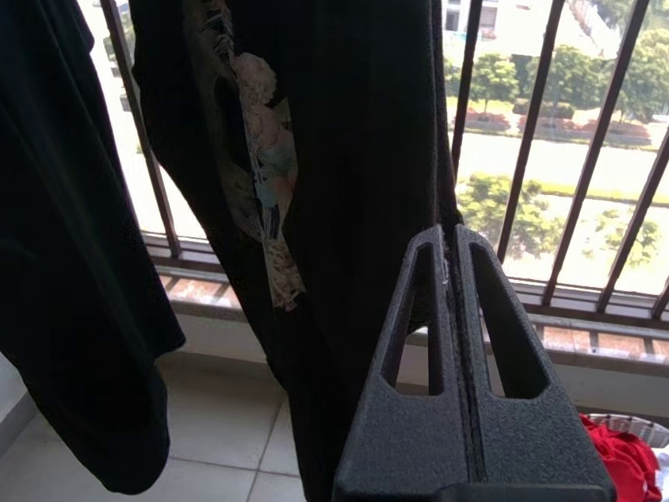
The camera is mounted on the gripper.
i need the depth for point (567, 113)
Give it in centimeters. The camera is 89.9 cm from point (567, 113).
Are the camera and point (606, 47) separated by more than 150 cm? No.
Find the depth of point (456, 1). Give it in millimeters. 825 mm from the camera.
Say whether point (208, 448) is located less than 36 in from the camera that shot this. No.
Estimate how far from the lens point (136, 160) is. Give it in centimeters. Looks like 122.4 cm.
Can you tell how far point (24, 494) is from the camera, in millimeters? I'd say 1254 mm.
